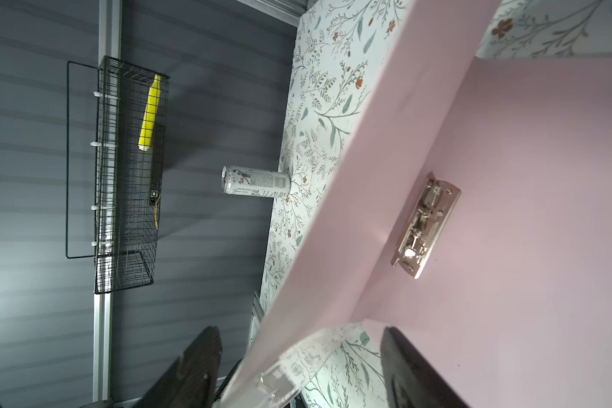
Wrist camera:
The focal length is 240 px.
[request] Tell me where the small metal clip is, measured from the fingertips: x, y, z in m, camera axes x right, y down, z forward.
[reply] (0.123, -0.029, 0.151)
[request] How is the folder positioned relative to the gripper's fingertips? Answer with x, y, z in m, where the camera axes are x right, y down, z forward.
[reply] (0.164, -0.016, 0.079)
